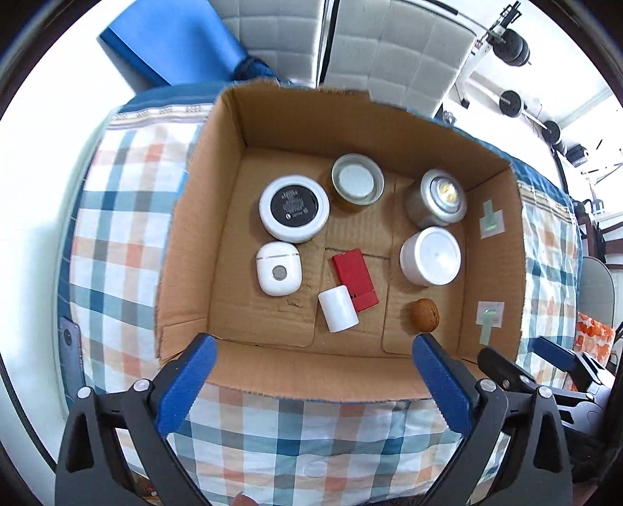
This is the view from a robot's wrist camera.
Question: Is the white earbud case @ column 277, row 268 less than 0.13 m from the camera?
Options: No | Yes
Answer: No

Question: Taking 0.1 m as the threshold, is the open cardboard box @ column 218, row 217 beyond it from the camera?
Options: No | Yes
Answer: Yes

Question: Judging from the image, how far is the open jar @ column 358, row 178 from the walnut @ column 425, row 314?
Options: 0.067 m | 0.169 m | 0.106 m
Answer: 0.169 m

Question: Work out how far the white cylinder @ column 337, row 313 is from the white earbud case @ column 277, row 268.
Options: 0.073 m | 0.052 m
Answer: 0.073 m

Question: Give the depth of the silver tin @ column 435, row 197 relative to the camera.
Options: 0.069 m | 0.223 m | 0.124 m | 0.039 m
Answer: 0.223 m

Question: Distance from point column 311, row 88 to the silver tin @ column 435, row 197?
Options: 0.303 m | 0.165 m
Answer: 0.165 m

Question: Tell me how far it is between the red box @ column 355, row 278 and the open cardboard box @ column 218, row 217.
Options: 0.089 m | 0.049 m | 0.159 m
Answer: 0.159 m

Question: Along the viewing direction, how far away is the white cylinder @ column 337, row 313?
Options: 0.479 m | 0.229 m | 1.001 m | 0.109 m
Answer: 0.229 m

